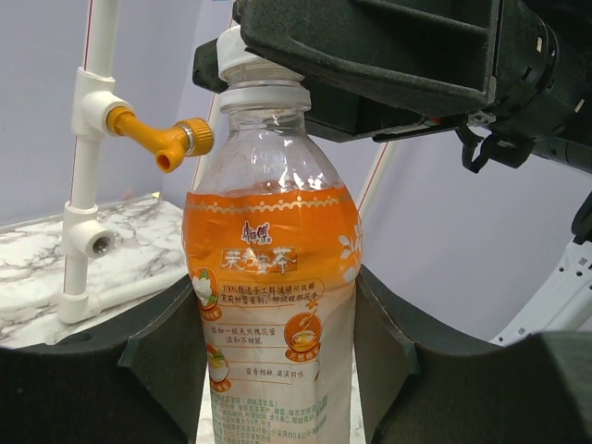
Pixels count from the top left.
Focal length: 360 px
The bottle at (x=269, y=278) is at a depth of 10cm.
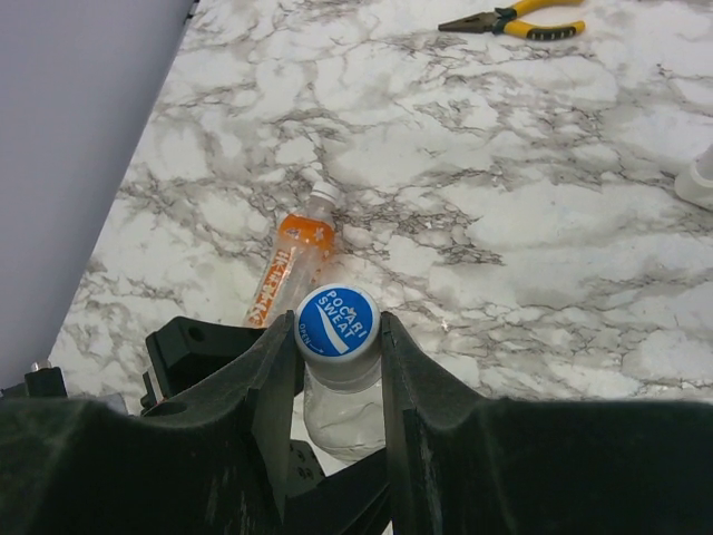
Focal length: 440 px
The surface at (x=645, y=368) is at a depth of 40cm.
